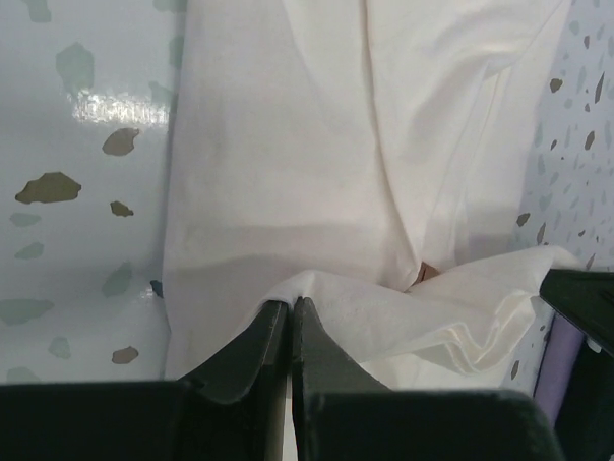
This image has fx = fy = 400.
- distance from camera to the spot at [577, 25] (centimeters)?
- Around 30.4 centimeters.
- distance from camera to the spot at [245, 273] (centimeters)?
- Around 17.8 centimeters.
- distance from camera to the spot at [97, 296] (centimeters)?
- Around 15.5 centimeters.
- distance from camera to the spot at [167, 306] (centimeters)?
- Around 16.9 centimeters.
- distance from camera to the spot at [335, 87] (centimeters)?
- Around 18.6 centimeters.
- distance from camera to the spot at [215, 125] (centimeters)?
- Around 16.0 centimeters.
